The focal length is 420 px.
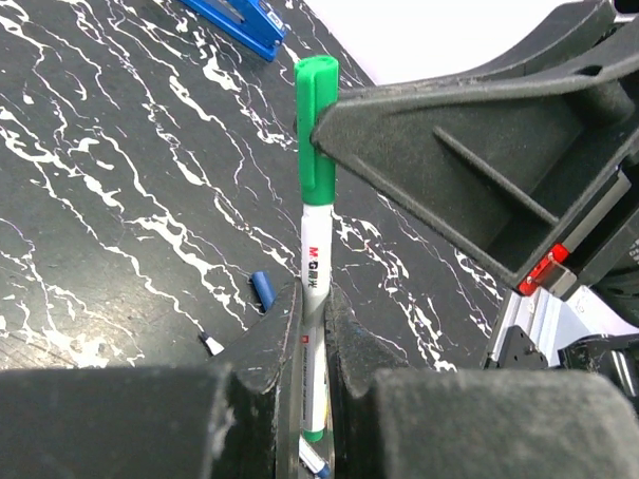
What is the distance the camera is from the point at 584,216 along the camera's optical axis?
0.130 metres

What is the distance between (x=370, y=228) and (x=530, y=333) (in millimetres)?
273

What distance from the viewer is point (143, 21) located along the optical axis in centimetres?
38.8

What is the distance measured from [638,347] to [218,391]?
0.419 meters

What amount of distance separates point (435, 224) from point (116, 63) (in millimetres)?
338

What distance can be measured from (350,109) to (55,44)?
32.7 centimetres

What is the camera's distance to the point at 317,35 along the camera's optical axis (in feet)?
1.812

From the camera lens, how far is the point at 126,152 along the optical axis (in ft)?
1.050

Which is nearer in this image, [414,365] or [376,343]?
[376,343]

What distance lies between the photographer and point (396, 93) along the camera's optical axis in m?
0.116

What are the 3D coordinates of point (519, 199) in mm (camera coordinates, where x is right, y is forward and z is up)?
(61, 127, 12)

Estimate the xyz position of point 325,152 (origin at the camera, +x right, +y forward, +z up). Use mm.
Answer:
(2, 114, 24)

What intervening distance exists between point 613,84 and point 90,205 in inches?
11.68

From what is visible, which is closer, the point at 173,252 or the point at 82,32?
the point at 173,252

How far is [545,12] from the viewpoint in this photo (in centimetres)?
48.8

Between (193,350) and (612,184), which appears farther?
(193,350)

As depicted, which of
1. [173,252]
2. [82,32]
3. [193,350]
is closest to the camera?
[193,350]

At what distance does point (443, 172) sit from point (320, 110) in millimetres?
42

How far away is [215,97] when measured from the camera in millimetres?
399

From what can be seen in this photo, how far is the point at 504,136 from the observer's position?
0.128 meters

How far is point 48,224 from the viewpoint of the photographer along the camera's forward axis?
265 mm

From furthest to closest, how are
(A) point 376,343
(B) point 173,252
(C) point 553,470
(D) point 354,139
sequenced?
(B) point 173,252
(D) point 354,139
(A) point 376,343
(C) point 553,470

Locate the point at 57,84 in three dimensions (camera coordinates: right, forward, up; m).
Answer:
(-0.198, 0.311, 0.117)
